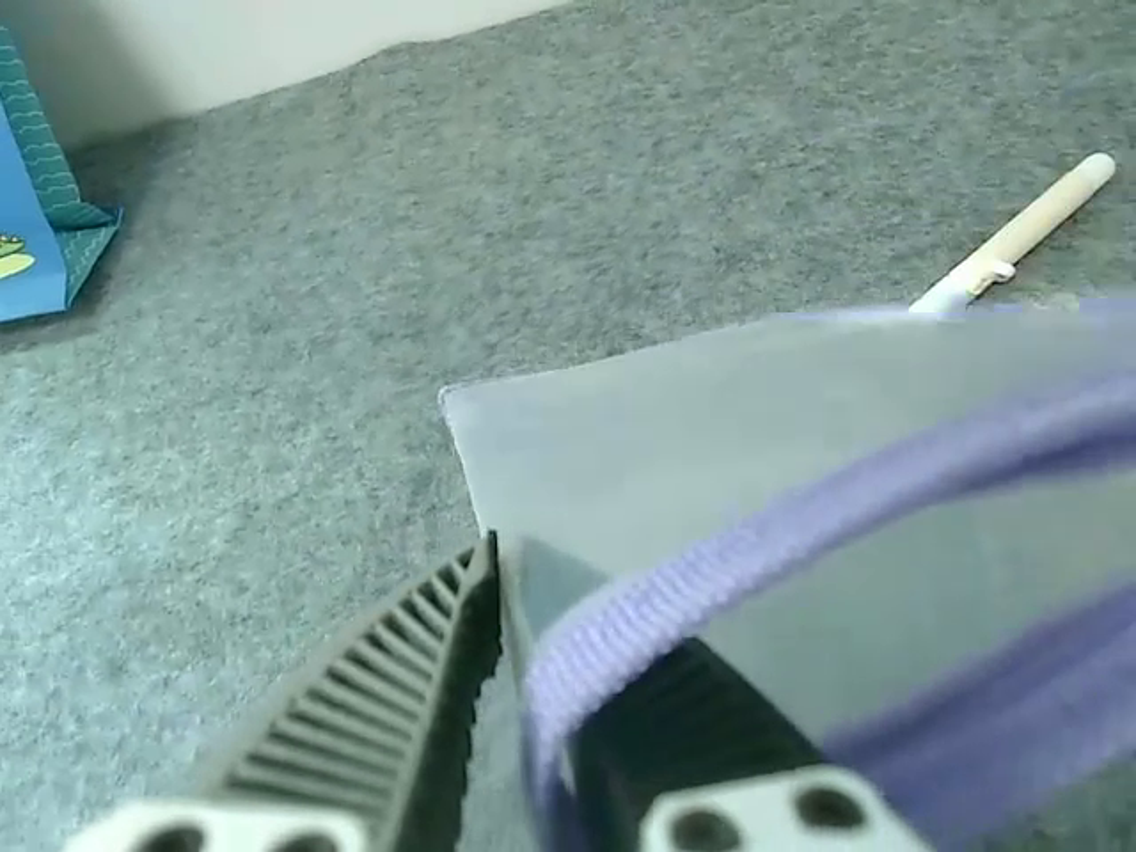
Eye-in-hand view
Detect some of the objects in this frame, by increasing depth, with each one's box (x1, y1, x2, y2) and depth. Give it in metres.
1. white marker pen: [909, 153, 1116, 314], 0.277 m
2. blue gift bag: [0, 27, 121, 321], 0.380 m

